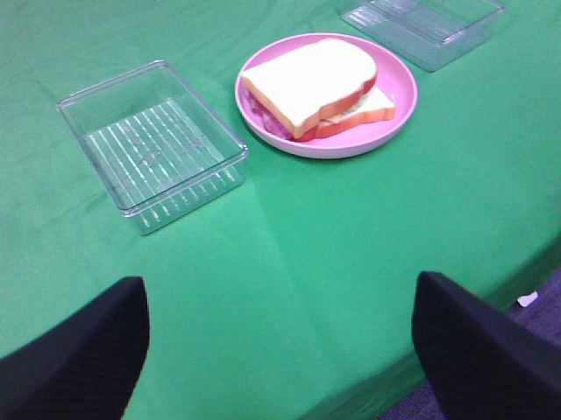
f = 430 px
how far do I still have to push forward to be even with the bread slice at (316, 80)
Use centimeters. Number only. 40.9
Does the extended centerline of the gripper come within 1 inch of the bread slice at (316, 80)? Nope
